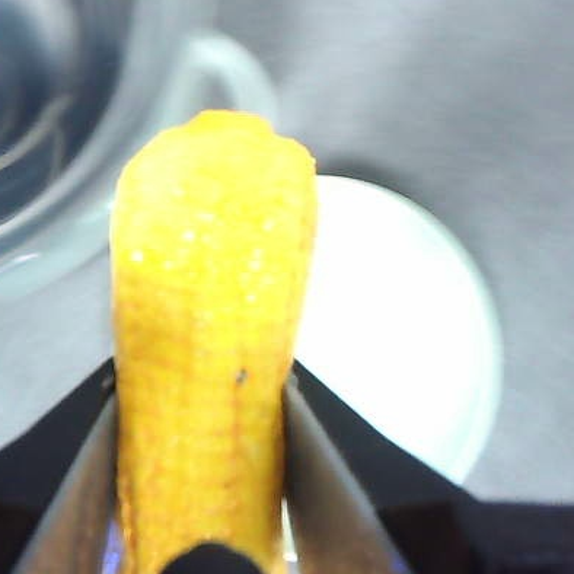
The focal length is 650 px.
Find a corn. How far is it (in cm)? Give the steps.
Pixel: (213, 219)
Edge pixels: (115, 354), (292, 354)
Span in pixels = 292 - 115 = 177 px
Real span: about 2.9 cm
Depth = focal length * real span / span in pixels = 650 * 2.9 / 177 = 10.6 cm
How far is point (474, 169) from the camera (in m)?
0.38
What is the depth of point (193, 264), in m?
0.10
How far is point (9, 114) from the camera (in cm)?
33.9
